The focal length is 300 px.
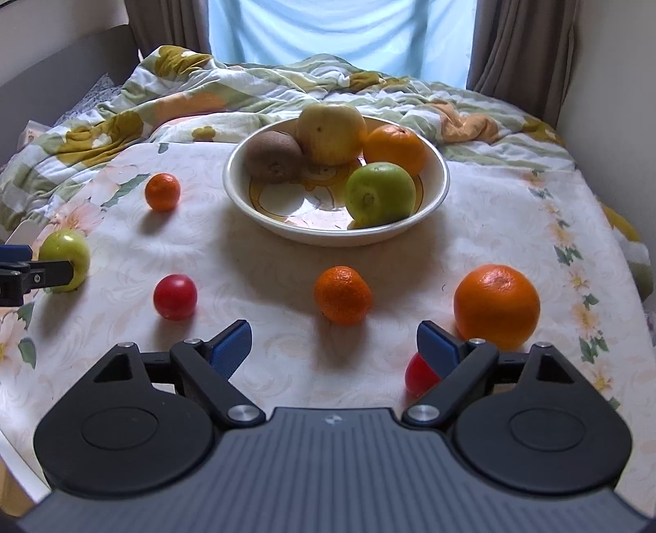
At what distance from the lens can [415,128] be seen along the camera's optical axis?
2.150 ft

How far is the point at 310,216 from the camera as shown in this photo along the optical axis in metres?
0.25

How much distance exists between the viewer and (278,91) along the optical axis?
83.6 centimetres

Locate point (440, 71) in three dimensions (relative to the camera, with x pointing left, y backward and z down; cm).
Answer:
(-53.0, -123.0, -87.6)

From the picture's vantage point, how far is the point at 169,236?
24.2 centimetres

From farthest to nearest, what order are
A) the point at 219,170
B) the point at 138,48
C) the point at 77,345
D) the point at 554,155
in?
the point at 138,48 > the point at 554,155 > the point at 219,170 > the point at 77,345

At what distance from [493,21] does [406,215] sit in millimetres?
1305

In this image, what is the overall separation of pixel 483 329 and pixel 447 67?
148.5cm

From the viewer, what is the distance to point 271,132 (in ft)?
0.88

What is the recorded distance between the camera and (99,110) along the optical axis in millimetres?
777

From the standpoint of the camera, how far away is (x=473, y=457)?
0.133ft

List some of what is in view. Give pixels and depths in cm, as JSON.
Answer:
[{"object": "mandarin", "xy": [342, 295], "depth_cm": 17.4}, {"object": "large orange", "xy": [496, 306], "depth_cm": 15.5}, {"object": "red ball-like fruit", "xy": [175, 296], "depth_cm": 17.7}, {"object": "bowl", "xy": [441, 181], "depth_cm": 24.3}]

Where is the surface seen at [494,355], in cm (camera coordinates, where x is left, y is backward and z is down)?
(-4.8, -7.8, 3.1)

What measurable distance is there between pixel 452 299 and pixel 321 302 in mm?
93

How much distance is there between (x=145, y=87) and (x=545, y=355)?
1247 mm

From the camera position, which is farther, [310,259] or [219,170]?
[219,170]

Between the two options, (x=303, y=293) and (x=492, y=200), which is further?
(x=492, y=200)

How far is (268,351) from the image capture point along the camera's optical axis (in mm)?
178
